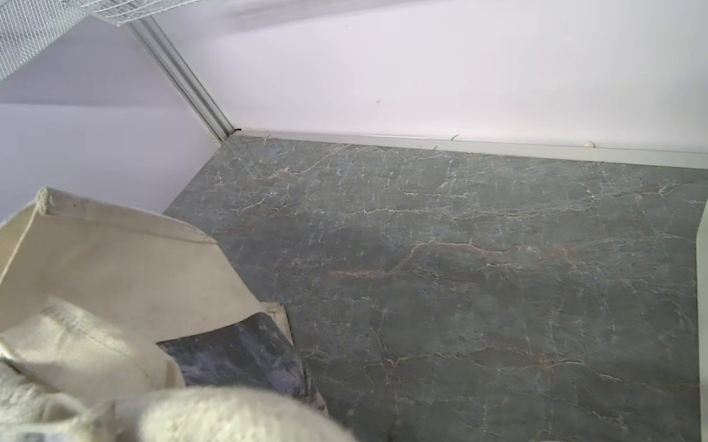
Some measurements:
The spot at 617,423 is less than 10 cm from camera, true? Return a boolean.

False

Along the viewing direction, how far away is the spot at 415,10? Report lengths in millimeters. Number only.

442

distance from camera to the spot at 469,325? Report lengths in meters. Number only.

0.365

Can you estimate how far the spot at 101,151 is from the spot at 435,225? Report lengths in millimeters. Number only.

583

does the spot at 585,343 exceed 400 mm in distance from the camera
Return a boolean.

False

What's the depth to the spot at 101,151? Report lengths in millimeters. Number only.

703

